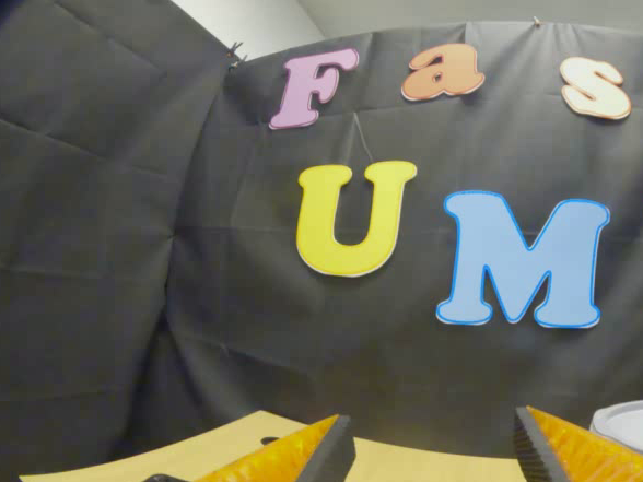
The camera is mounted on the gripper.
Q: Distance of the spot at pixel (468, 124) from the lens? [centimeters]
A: 84.3
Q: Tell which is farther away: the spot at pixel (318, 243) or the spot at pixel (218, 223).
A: spot at pixel (218, 223)
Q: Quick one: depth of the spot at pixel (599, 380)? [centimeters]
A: 53.8
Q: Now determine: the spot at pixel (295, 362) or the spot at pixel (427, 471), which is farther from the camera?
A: spot at pixel (295, 362)
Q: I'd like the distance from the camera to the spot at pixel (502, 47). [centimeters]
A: 85.7
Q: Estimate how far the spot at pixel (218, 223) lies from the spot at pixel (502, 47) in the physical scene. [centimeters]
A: 116.3
